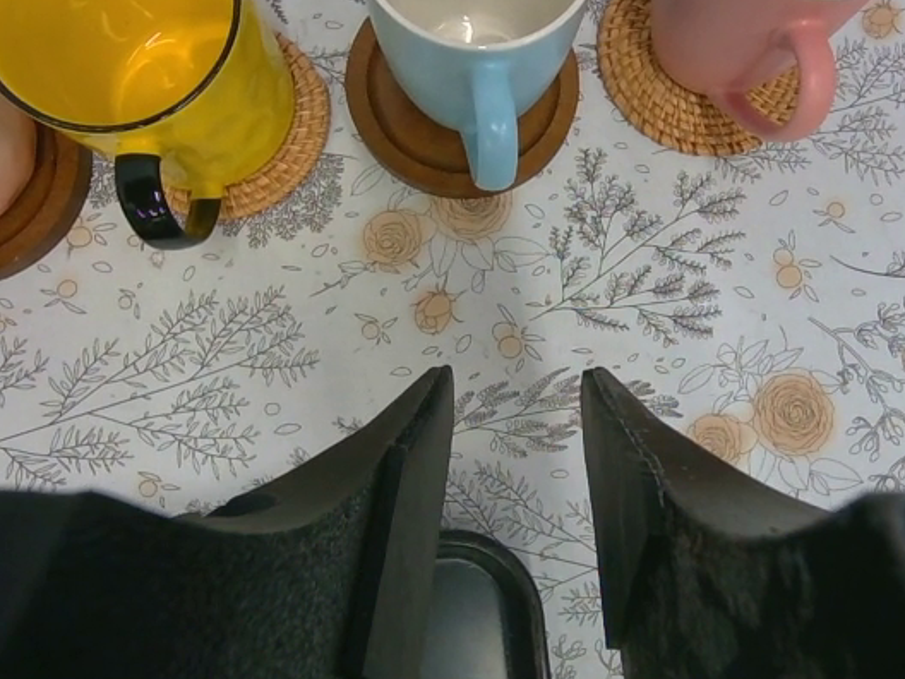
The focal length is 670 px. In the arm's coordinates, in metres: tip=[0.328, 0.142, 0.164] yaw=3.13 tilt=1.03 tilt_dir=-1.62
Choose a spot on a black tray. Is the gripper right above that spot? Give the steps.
Black tray: pixel (485, 654)
Where the gripper would land: (501, 397)
Error right in the picture ≈ -0.007 m
Error up in the picture ≈ -0.110 m
Picture right, in the arm's axes = (cos(yaw), sin(yaw)) = (cos(3.13), sin(3.13)) = (-1.000, 0.012)
Picture up, in the arm's axes = (-sin(yaw), cos(yaw)) = (-0.012, -1.000)
Move = error right * picture right + error up * picture up = -0.007 * (-1.000, 0.012) + (-0.110) * (-0.012, -1.000) = (0.008, 0.110) m
Goal = tip + move = (0.328, 0.142) + (0.008, 0.110) = (0.336, 0.252) m
Length of the move = sqrt(0.008^2 + 0.110^2) = 0.110 m
Lined up (within 0.02 m)? 0.110 >= 0.02, so no
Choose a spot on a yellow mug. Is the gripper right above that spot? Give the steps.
Yellow mug: pixel (115, 26)
Where the gripper would land: (501, 397)
Error right in the picture ≈ -0.163 m
Error up in the picture ≈ 0.151 m
Picture right, in the arm's axes = (cos(yaw), sin(yaw)) = (cos(3.13), sin(3.13)) = (-1.000, 0.012)
Picture up, in the arm's axes = (-sin(yaw), cos(yaw)) = (-0.012, -1.000)
Move = error right * picture right + error up * picture up = -0.163 * (-1.000, 0.012) + 0.151 * (-0.012, -1.000) = (0.161, -0.153) m
Goal = tip + move = (0.328, 0.142) + (0.161, -0.153) = (0.489, -0.011) m
Length of the move = sqrt(0.161^2 + (-0.153)^2) = 0.222 m
Lined up (within 0.02 m)? 0.222 >= 0.02, so no
